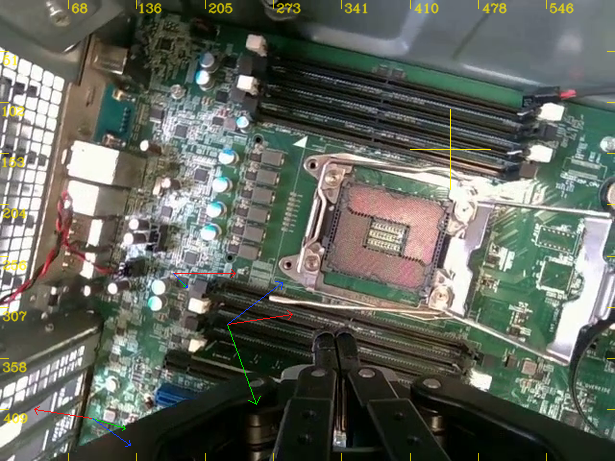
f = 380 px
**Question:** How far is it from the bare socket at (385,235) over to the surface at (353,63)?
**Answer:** 92 millimetres

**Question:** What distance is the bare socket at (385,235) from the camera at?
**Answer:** 202 millimetres

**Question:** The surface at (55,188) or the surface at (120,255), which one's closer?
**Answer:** the surface at (55,188)

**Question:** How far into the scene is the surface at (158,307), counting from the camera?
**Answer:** 205 millimetres

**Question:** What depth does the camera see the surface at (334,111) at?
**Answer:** 197 millimetres

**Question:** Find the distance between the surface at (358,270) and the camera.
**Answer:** 202 millimetres

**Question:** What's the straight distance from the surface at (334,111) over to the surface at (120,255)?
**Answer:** 144 millimetres

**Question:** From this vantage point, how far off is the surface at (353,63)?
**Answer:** 198 millimetres

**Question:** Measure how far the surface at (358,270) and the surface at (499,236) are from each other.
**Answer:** 76 millimetres

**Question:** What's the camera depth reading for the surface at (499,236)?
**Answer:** 199 millimetres

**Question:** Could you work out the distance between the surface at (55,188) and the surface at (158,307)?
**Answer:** 78 millimetres

